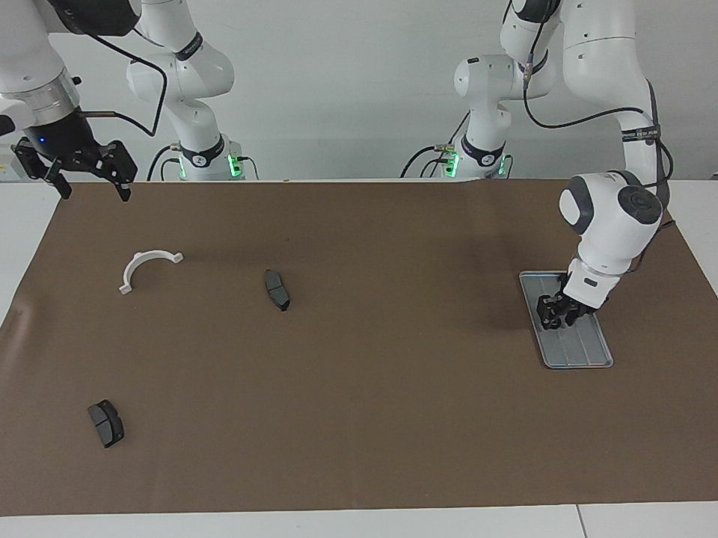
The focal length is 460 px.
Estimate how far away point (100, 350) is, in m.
0.943
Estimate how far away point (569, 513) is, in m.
0.782
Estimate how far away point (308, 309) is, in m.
1.011
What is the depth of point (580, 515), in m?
0.784
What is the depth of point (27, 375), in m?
0.905
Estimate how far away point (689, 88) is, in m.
1.788
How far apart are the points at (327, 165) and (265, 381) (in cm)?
130.8
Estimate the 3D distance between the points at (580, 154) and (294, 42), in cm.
133.3
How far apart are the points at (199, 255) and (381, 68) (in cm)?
101.6
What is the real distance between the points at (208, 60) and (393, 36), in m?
0.744
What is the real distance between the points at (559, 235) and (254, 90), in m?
1.188
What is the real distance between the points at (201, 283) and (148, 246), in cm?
18.2
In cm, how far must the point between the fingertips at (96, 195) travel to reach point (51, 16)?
26.3
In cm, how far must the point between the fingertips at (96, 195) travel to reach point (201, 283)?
36.8
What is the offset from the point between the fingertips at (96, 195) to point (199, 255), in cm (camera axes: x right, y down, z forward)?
3.8, 8.4, 37.7
